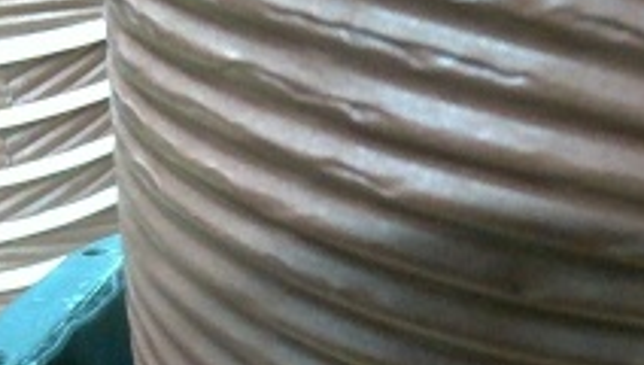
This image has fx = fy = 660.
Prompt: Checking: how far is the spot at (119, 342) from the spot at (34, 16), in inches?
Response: 4.3 inches.

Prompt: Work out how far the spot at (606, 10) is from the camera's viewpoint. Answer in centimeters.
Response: 4.2 centimeters.

